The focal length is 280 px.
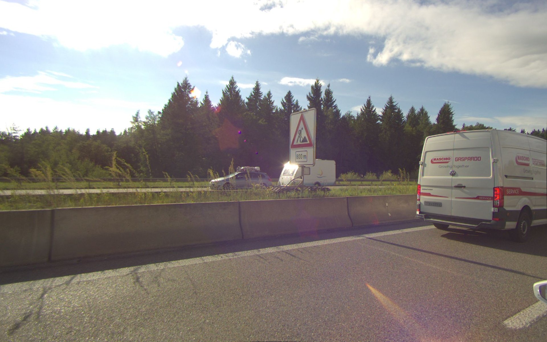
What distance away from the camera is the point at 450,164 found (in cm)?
643

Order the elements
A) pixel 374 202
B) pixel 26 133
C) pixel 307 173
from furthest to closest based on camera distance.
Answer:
pixel 26 133 > pixel 307 173 > pixel 374 202

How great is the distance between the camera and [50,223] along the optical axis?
4.86 meters

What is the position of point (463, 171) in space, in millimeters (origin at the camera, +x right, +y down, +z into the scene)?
(4143, -32, 6187)

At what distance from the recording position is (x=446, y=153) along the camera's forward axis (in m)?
6.51

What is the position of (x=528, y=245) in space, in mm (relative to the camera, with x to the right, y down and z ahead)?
(5526, 1511, 6120)

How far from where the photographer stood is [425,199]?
686 cm

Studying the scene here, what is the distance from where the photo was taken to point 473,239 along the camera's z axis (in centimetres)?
643

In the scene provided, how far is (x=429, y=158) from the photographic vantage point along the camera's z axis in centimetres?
679

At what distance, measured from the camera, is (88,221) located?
5.06 m

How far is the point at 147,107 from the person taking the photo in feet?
193

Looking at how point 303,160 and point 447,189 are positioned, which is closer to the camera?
point 447,189

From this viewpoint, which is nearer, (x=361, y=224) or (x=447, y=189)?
(x=447, y=189)

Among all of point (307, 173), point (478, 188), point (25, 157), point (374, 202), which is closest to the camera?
point (478, 188)

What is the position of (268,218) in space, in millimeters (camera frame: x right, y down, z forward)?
(-172, 1093, 7010)

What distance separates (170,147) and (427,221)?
60.4 m

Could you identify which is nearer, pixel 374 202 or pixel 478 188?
pixel 478 188

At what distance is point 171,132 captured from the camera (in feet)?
187

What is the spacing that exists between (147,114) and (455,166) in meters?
62.6

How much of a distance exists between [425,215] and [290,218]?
329cm

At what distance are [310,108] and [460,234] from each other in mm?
4894

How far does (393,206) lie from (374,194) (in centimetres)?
104

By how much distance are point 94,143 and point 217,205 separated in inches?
2393
